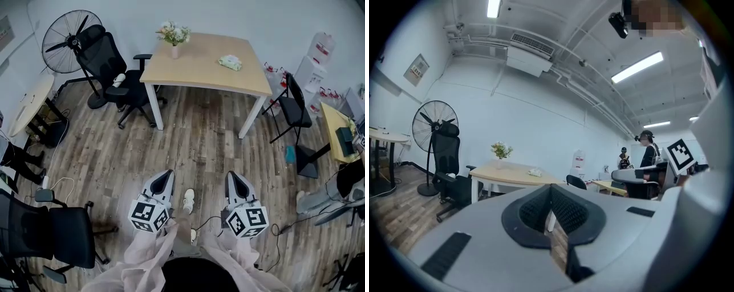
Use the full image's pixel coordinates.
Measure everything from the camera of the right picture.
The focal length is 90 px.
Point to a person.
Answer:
(649, 150)

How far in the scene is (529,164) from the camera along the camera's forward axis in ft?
5.64

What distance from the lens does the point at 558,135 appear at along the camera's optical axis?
2056 mm

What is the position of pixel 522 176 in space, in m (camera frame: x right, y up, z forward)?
(-0.307, -0.356, 0.883)

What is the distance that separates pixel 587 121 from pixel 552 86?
1474 mm

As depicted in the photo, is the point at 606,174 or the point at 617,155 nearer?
the point at 606,174

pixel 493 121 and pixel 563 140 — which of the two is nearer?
pixel 493 121

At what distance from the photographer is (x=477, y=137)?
132.2 centimetres

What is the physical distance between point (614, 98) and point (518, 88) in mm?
3575

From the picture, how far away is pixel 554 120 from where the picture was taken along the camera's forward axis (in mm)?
2045

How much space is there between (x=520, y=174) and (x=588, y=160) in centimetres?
212.1

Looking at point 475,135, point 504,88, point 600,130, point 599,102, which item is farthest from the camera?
point 600,130

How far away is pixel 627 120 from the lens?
343.4cm

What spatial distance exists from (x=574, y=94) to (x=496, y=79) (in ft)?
7.24

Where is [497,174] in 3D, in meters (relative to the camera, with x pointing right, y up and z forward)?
(-0.510, -0.290, 0.723)

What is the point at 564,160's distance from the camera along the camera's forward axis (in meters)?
2.08

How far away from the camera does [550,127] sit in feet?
6.50

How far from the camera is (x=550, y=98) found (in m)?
2.04
